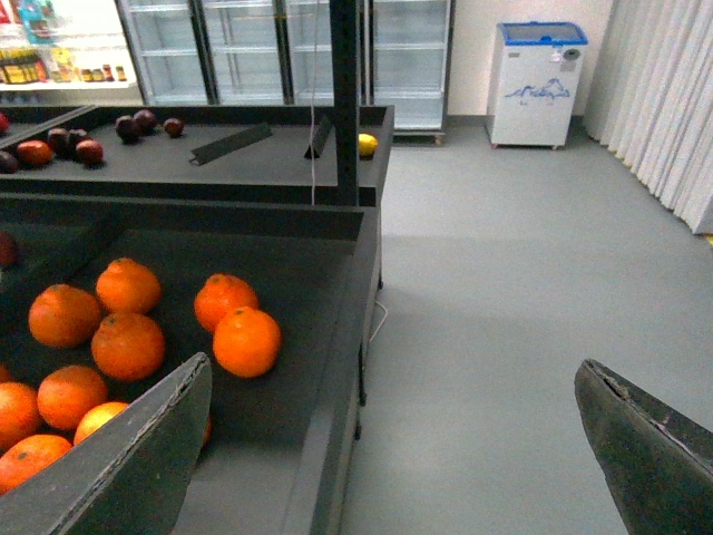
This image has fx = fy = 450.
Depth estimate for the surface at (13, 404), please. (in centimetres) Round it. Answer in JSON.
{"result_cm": 52}
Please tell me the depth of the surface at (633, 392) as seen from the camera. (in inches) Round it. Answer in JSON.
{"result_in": 3}
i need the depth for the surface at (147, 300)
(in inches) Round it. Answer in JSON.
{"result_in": 28}
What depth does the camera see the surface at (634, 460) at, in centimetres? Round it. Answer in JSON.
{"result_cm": 8}
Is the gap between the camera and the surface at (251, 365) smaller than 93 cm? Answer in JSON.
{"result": true}
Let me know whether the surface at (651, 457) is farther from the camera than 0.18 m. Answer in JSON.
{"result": false}
